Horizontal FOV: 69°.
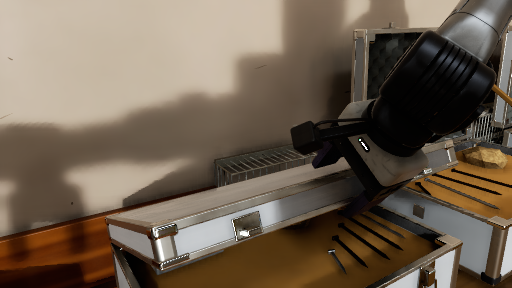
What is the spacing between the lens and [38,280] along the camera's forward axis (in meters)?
0.668

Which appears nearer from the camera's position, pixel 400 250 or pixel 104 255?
pixel 400 250

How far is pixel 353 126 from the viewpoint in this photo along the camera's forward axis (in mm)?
369

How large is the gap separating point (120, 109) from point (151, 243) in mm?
418

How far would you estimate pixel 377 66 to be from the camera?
0.836m

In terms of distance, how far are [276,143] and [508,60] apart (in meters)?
0.789

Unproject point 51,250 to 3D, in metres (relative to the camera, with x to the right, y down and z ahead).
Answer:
(-0.367, 0.191, 0.667)

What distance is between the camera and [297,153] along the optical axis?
0.929 m

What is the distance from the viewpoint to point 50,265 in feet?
2.205

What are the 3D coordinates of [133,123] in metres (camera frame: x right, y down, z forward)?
(-0.233, -0.039, 0.706)

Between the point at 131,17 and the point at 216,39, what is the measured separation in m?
0.168

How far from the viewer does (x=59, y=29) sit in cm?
60.9

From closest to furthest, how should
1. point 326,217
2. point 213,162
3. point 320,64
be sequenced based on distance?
point 326,217 → point 213,162 → point 320,64

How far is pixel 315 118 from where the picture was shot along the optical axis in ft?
3.057

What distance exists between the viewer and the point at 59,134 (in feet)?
2.121

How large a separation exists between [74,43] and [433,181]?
77.0 centimetres

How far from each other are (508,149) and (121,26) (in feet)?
3.279

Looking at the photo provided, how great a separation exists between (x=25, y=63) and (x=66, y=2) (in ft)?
0.390

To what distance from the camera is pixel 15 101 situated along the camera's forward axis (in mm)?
602

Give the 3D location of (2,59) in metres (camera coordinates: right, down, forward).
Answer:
(-0.396, -0.132, 0.580)

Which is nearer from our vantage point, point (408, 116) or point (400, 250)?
point (408, 116)

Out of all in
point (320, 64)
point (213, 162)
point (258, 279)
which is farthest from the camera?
point (320, 64)

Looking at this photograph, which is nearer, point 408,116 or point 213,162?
point 408,116
